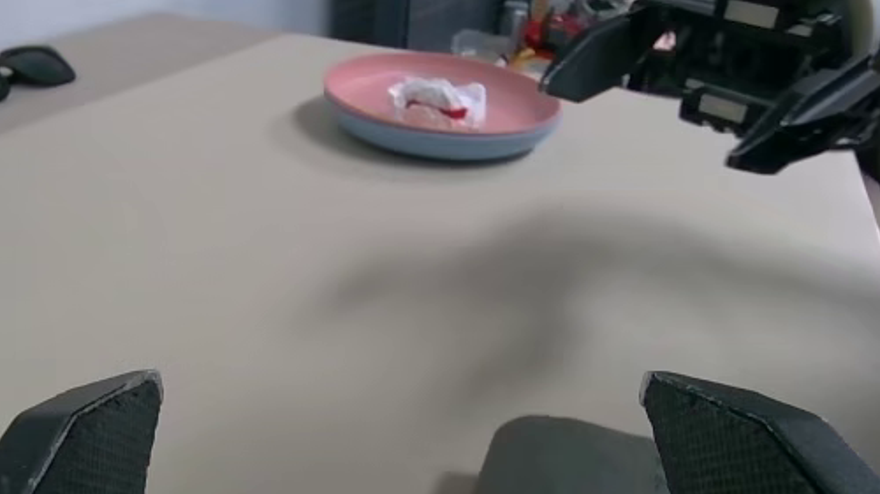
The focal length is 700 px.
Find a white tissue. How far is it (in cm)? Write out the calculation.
Position in the image: (421, 101)
Endpoints: (392, 99), (485, 106)
Apparent size = √((485 − 392)² + (106 − 99)²) = 93 px
Physical size ≈ 7.6 cm
Depth = focal length × physical size ÷ apparent size = 700 × 7.6 ÷ 93 = 57.2 cm
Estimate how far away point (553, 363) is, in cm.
30.7
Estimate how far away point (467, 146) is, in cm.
49.6
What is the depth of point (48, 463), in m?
0.068
